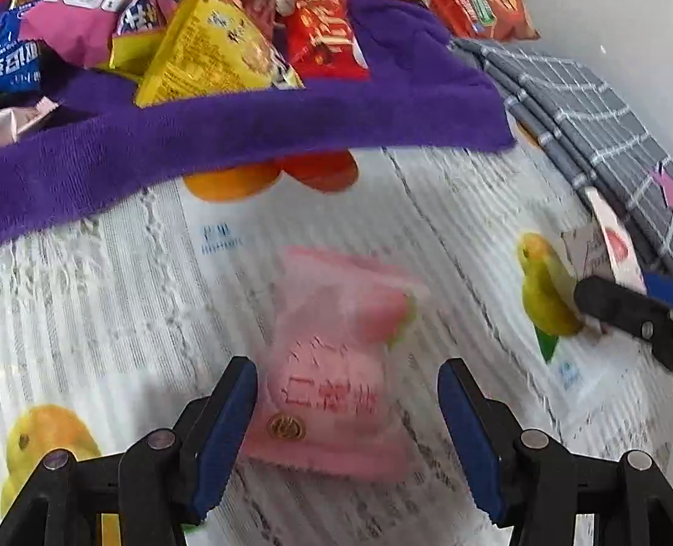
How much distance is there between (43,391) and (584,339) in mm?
249

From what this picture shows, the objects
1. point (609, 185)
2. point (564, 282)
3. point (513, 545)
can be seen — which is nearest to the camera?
point (513, 545)

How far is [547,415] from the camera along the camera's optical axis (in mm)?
143

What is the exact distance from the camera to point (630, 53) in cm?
35.6

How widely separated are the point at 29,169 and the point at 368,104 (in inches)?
5.96

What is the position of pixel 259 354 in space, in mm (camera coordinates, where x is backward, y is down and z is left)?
(-129, 29, 27)

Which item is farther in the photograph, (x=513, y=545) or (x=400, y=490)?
(x=400, y=490)

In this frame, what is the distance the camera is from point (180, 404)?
11.2 centimetres

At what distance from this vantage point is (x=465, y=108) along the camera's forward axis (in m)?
0.195

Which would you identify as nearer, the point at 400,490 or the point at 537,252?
the point at 400,490

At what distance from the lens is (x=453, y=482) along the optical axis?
119 millimetres

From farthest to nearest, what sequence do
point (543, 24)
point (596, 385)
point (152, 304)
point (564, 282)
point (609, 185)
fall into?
point (543, 24), point (609, 185), point (564, 282), point (596, 385), point (152, 304)

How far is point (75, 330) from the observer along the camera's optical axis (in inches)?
4.38

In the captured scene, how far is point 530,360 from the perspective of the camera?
0.513 ft

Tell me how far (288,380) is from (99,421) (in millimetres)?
67

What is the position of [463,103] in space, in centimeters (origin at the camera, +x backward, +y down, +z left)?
(-19.3, -9.7, -7.3)

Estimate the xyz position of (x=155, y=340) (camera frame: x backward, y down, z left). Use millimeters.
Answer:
(-120, 24, 63)

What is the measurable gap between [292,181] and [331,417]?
106mm

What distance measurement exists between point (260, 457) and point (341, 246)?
0.091 meters

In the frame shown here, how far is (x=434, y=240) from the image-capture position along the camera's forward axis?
17.7 cm

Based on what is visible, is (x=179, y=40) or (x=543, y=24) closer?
(x=179, y=40)

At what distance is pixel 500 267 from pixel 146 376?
167 millimetres

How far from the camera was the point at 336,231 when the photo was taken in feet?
0.534
